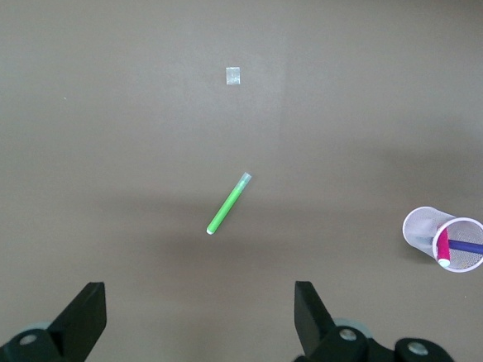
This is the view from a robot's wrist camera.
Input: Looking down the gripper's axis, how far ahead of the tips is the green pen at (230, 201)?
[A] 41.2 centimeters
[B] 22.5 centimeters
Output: [A]
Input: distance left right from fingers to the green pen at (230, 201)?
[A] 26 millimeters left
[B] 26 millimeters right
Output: [B]
